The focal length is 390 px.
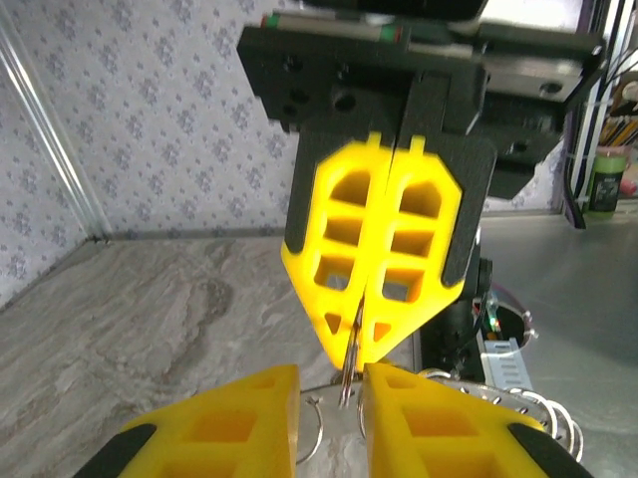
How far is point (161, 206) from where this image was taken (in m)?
0.893

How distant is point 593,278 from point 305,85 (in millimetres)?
615

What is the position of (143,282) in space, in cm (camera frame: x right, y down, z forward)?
(-33.1, 7.8, 71.3)

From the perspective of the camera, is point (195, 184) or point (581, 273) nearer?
point (581, 273)

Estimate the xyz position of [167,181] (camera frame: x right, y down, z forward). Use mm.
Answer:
(-342, -127, 855)

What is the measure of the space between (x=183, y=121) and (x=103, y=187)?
0.912ft

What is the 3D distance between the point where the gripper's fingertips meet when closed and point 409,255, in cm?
4.0

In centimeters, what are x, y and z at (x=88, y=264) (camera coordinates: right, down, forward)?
(-48.2, 5.0, 79.3)

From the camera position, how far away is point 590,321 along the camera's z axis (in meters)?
0.505

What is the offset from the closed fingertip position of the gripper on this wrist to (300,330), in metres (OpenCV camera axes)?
(-0.035, 0.094, 0.467)

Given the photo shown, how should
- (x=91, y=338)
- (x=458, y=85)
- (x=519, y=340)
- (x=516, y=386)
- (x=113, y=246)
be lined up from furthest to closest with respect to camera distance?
(x=113, y=246) > (x=91, y=338) > (x=519, y=340) > (x=516, y=386) > (x=458, y=85)

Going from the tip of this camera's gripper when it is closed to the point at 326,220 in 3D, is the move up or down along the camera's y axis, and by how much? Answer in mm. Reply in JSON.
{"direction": "up", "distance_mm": 40}

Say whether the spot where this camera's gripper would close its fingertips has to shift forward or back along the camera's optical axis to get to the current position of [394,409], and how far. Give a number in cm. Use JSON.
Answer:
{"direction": "back", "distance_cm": 2.4}

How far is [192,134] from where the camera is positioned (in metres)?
0.787

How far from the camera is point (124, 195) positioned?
35.12 inches

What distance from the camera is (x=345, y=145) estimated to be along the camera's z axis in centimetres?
10.6

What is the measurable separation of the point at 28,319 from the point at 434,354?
2.189ft

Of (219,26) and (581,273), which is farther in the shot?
(219,26)

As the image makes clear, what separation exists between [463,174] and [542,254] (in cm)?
62.6

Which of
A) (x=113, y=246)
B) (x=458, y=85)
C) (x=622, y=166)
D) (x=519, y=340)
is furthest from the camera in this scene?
(x=113, y=246)

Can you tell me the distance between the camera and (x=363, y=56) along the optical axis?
107 millimetres

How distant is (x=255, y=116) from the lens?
0.747 m

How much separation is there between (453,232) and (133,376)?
0.544 m

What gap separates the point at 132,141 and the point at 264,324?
0.513 metres

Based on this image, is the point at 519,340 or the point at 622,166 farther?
the point at 622,166

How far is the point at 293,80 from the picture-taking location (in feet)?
0.388

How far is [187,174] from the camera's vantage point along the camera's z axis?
33.02 inches
